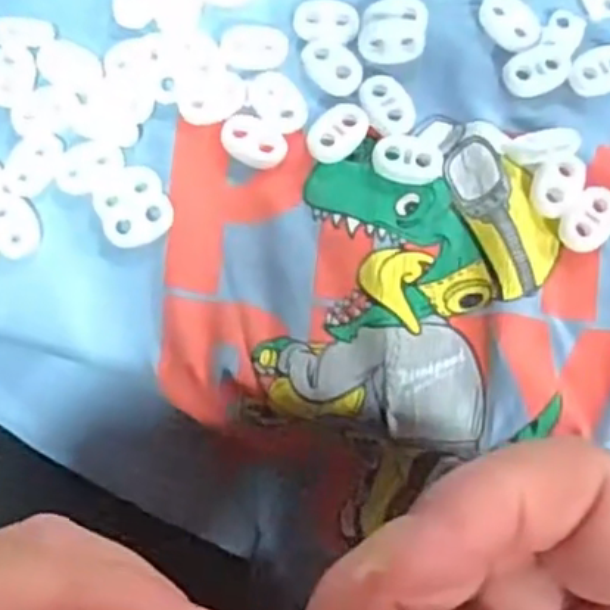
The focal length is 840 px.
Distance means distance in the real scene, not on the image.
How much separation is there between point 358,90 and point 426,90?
0.074ft

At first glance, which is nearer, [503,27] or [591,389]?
[591,389]

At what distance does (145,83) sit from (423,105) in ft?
0.30

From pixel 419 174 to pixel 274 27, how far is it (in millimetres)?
72

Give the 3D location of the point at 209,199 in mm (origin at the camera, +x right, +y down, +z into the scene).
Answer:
(-31, -34, 269)

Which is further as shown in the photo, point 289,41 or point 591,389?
point 289,41

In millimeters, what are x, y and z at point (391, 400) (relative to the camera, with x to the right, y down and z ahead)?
(26, 29, 252)

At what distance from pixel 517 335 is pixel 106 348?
0.414 ft

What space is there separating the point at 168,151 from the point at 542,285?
0.13 meters

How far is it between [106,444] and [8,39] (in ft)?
0.46

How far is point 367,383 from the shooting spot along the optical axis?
25.4 cm

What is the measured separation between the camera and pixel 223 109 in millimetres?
275

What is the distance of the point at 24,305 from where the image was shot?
26.4 cm

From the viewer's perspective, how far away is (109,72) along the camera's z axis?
0.922ft

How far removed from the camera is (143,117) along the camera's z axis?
0.907 feet

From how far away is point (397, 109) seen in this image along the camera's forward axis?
0.28 meters

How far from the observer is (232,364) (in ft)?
0.84

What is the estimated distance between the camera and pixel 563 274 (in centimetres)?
26.2

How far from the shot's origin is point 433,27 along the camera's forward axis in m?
0.28

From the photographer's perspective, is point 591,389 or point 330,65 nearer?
point 591,389

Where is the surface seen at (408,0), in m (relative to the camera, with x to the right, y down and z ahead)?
(0.036, -0.104, 0.286)
